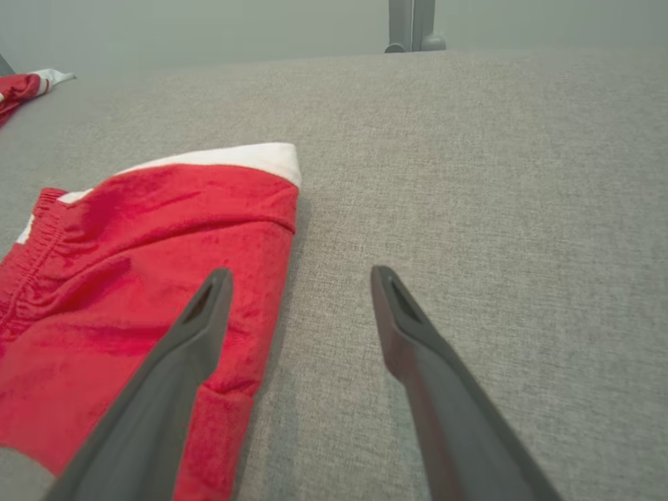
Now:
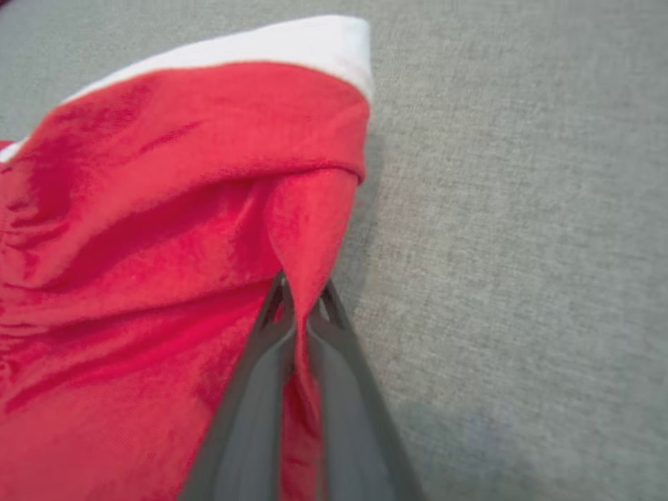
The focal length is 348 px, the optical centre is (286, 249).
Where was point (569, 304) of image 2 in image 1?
[460, 266]
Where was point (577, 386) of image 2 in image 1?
[470, 310]
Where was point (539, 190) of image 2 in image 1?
[436, 207]
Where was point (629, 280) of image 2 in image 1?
[493, 250]
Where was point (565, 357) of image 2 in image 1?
[461, 294]
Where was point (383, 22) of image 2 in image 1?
[334, 119]
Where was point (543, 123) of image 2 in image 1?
[435, 171]
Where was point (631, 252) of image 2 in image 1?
[492, 235]
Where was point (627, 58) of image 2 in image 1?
[482, 134]
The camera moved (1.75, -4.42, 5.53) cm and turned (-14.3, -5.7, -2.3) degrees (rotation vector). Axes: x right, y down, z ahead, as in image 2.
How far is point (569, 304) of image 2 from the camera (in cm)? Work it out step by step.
Same point in image 1: (460, 266)
Lens distortion: too large to triangulate
Depth by eye ≈ 9.8 cm
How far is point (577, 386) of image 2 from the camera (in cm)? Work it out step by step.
Same point in image 1: (470, 310)
Lens distortion: too large to triangulate
Depth by eye ≈ 9.1 cm
